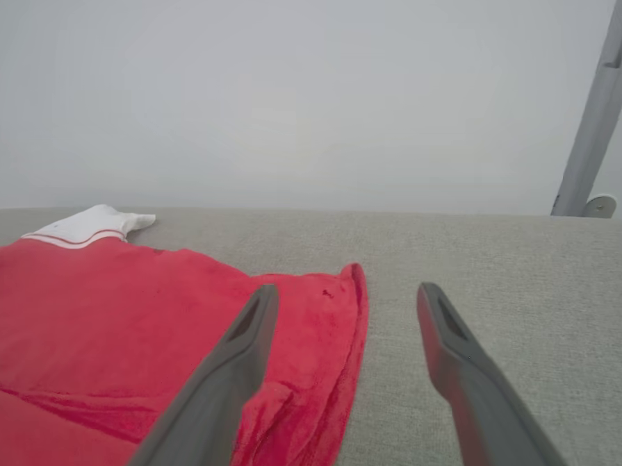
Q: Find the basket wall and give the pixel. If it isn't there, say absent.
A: absent
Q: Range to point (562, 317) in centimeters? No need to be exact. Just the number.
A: 23
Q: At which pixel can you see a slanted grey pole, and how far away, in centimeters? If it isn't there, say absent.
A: (604, 89), 39 cm
